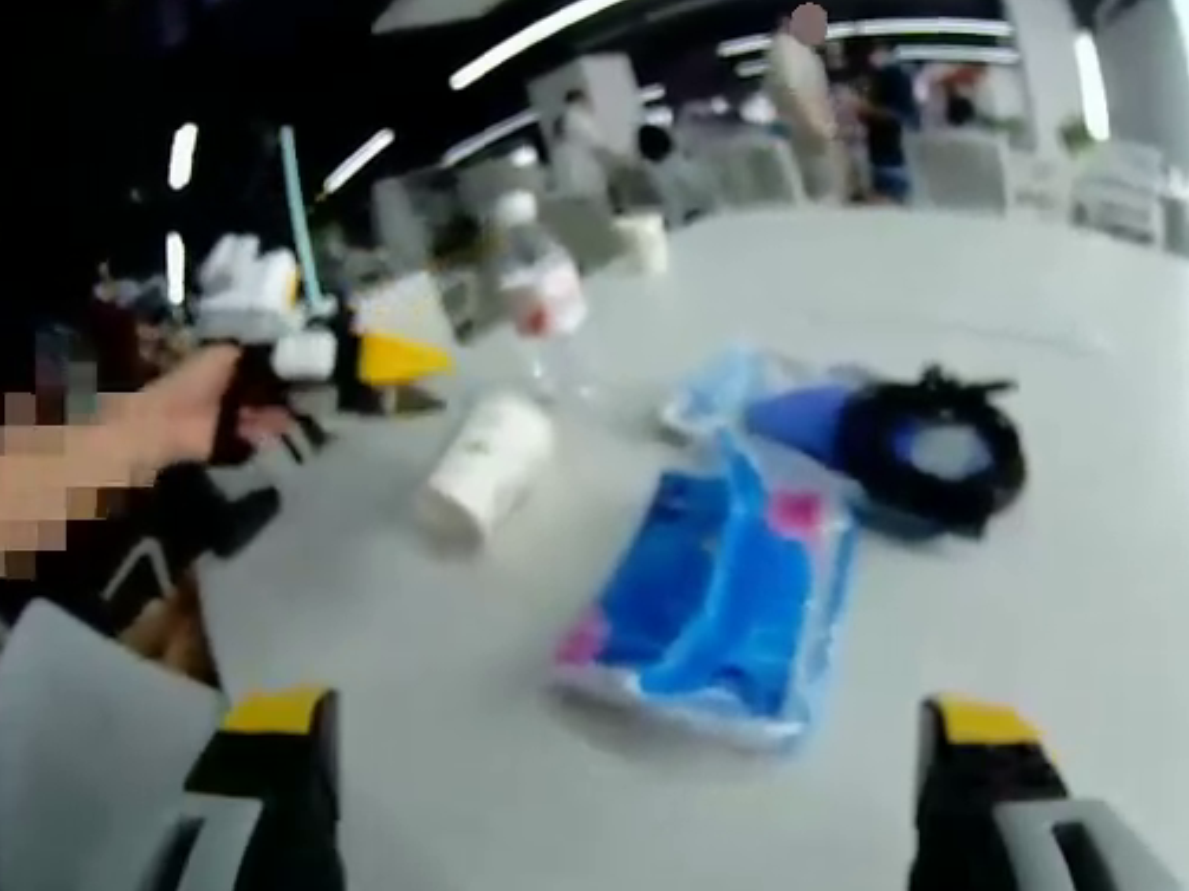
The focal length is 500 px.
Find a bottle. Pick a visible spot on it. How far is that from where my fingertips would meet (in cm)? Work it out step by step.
Where the fingertips would meet: at (661, 682), depth ≈ 12.8 cm
Bottle: at (542, 294), depth ≈ 36.1 cm
Ahead = object depth - fingertip depth = 36.1 - 12.8 = 23.3 cm
Right of the fingertips ≈ -7.0 cm
Down from the fingertips ≈ -19.4 cm
Distance = √(ahead² + right² + down²) = √(23.3² + (-7.0)² + (-19.4)²) = 31.1 cm
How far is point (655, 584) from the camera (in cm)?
21.7
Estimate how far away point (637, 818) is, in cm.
14.9
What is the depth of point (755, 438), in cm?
29.4
